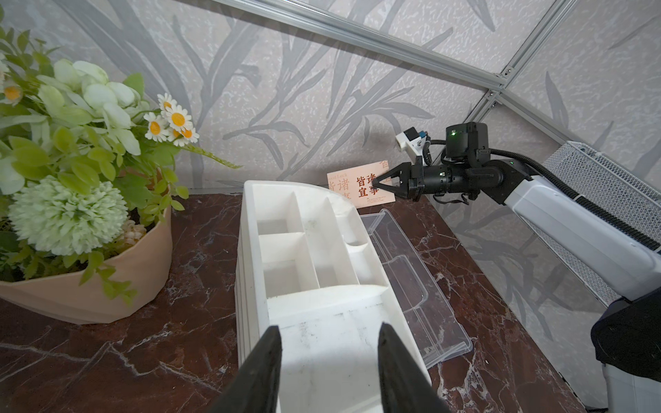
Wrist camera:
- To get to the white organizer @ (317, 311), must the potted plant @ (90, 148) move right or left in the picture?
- right
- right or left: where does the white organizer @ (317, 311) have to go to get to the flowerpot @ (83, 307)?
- left
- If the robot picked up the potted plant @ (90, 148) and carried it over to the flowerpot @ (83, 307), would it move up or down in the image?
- down
